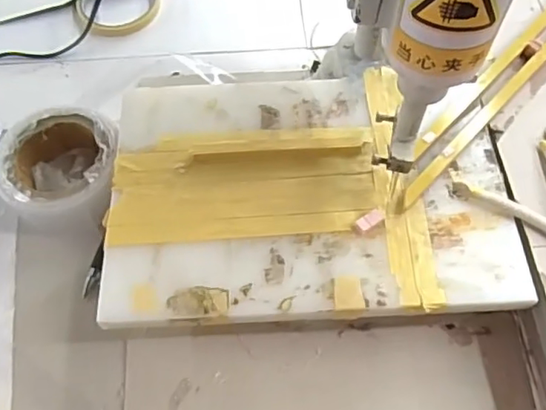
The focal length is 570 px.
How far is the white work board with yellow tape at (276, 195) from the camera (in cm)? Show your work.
Edge pixels: (102, 248), (519, 234)
Physical size: about 32.0 cm
Apparent size = sqrt((519 - 102)^2 + (248 - 234)^2) = 417 px
Depth = focal length * physical size / apparent size = 570 * 32.0 / 417 = 43.7 cm
